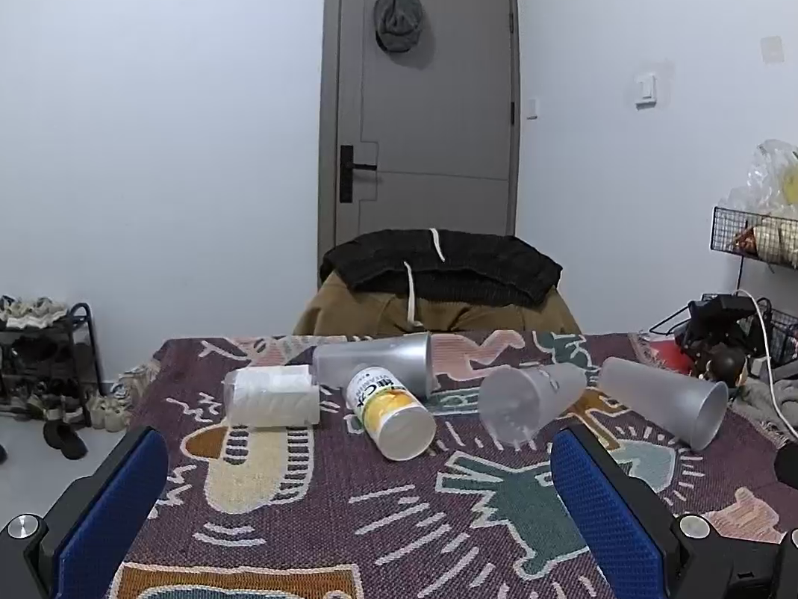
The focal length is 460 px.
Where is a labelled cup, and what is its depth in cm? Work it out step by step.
Pixel: (390, 409)
Endpoints: (365, 430), (414, 395)
Apparent size = √((414 - 365)² + (430 - 395)²) = 60 px
Real size ≈ 6.1 cm
Depth = focal length × real size / apparent size = 460 × 6.1 / 60 = 46.8 cm
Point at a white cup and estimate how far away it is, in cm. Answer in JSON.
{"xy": [273, 393], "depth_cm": 48.0}
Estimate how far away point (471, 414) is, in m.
0.539
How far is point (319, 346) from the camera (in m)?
0.615
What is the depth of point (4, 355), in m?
1.560
